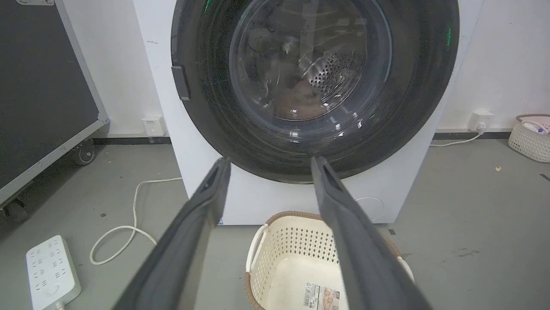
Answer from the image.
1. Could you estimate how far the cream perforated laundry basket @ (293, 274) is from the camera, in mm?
Approx. 549 millimetres.
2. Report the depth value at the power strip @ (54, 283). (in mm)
Approx. 507 millimetres.
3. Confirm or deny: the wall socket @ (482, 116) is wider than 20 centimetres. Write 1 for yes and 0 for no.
0
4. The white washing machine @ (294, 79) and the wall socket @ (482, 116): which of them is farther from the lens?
The wall socket.
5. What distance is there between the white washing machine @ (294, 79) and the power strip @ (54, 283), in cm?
Approx. 79.9 centimetres.
